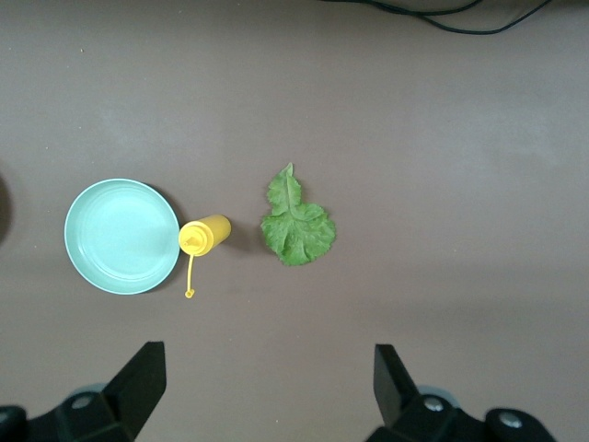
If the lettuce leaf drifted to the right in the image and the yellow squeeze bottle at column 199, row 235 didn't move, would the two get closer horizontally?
no
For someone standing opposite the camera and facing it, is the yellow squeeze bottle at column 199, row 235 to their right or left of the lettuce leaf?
right
